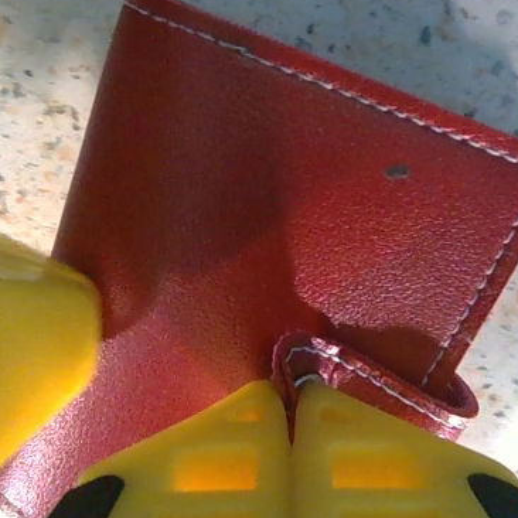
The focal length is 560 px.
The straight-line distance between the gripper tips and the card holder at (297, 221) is 3.3 cm.
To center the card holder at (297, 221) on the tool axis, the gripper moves 0.1 cm to the right and 3.2 cm up.
